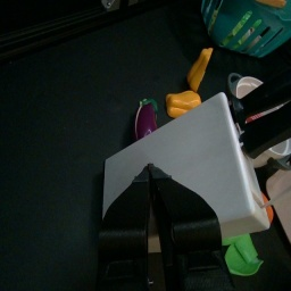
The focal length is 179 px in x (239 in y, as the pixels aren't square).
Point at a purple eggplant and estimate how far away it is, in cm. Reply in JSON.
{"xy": [146, 117], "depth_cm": 23.7}
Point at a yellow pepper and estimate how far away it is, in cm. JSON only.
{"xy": [182, 105], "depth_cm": 28.8}
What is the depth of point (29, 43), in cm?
25.6
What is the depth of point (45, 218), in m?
0.189
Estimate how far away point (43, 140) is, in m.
0.218
